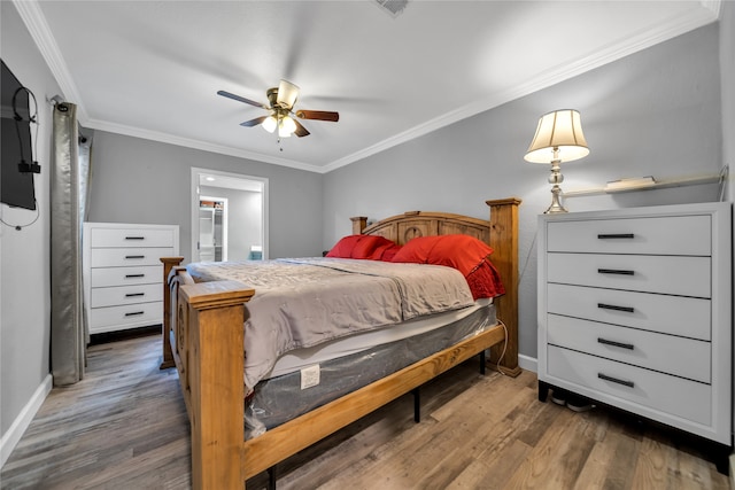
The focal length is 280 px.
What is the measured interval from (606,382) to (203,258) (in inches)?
285

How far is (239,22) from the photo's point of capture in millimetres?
1702

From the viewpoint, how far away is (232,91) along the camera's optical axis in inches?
96.1

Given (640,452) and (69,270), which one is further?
(69,270)

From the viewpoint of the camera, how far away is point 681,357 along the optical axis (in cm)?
131

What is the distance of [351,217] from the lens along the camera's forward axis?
419cm

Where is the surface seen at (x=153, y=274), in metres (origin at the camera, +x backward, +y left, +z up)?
(-3.07, 2.33, -0.33)

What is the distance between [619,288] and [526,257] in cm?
82

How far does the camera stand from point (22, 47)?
61.9 inches

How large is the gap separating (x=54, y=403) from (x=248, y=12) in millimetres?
2670

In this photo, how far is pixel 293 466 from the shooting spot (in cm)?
128

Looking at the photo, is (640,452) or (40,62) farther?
(40,62)

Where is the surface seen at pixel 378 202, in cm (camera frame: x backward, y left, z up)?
(-382, -15, 58)

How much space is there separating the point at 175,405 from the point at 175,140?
3.17 metres

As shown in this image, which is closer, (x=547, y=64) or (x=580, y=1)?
(x=580, y=1)

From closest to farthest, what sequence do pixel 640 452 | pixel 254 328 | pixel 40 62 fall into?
1. pixel 254 328
2. pixel 640 452
3. pixel 40 62

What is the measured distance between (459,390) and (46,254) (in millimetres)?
2958

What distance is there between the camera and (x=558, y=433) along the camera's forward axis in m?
1.52

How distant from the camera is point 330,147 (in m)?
3.87

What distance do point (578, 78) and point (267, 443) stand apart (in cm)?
293

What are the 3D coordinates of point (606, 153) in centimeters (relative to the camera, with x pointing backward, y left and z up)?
(-195, -165, 63)

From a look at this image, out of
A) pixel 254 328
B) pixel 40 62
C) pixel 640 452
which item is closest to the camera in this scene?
pixel 254 328

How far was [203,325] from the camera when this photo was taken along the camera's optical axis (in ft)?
2.77
